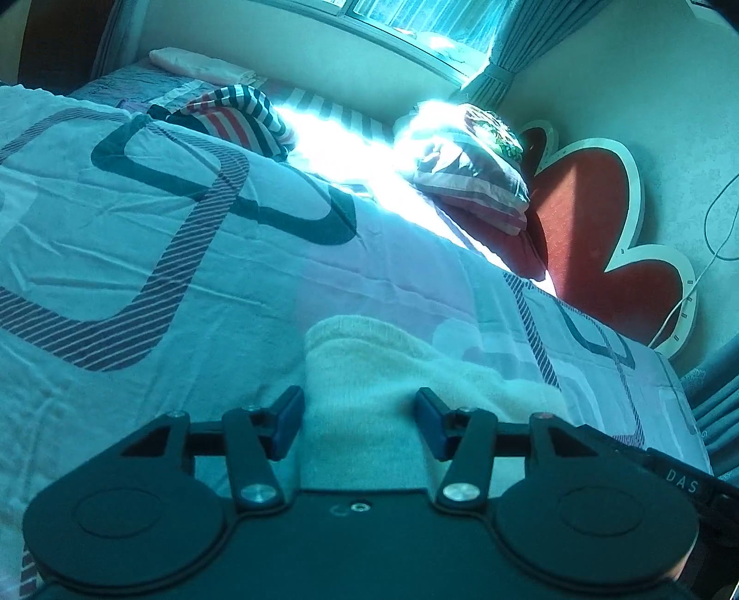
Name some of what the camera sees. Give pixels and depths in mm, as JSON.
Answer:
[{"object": "patterned bedspread", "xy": [139, 240], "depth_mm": 182}, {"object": "cream fuzzy small garment", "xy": [370, 369], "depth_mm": 157}, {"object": "red heart-shaped headboard", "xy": [591, 222], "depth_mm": 1060}]

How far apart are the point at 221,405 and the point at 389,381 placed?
0.082 metres

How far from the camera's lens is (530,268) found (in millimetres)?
1191

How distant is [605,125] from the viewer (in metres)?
1.105

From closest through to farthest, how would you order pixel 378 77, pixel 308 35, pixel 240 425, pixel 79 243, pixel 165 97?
pixel 240 425 < pixel 79 243 < pixel 165 97 < pixel 308 35 < pixel 378 77

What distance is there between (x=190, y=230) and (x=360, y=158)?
0.993 meters

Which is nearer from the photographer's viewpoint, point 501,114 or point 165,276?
point 165,276

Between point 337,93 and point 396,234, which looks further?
point 337,93

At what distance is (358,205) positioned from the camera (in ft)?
1.056

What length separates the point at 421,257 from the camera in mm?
317

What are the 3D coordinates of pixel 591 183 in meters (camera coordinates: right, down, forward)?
(0.920, -0.521, 1.082)

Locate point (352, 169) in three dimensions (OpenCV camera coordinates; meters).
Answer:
(-0.029, -0.435, 0.980)

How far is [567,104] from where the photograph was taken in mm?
1331

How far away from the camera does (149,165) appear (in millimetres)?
224

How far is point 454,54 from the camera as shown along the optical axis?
1574 mm

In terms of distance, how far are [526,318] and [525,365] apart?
0.078m

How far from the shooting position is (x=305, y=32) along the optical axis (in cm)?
124.7

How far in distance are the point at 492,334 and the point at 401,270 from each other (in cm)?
10.2
